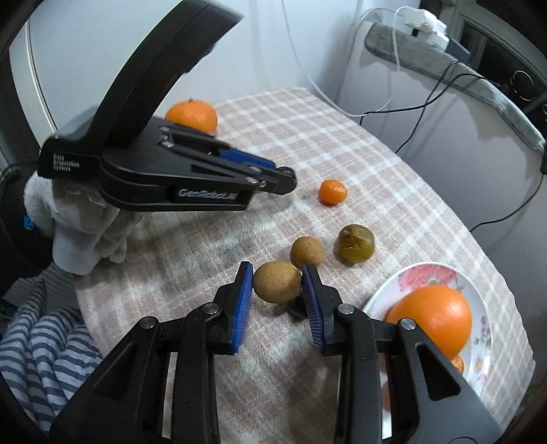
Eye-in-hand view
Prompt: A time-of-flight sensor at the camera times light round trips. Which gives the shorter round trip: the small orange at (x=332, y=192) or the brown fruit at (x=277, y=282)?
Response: The brown fruit.

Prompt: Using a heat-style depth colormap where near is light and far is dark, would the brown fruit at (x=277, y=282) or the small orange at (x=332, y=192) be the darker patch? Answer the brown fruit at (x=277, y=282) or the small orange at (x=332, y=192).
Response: The small orange.

